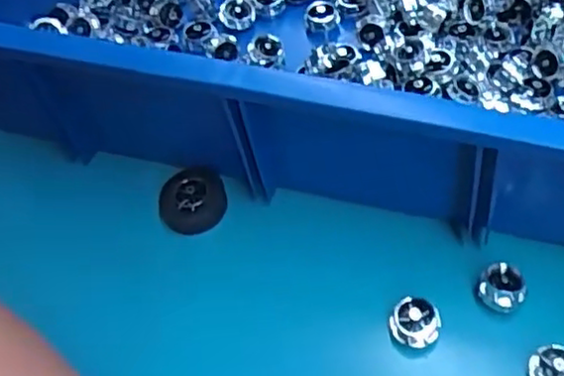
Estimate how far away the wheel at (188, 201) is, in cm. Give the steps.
Opposite edges: (158, 201), (228, 201)
Physical span: about 4.0 cm
Span in pixels = 228 - 158 = 70 px
Focal length: about 680 px
Depth = focal length * physical span / span in pixels = 680 * 4.0 / 70 = 38.9 cm
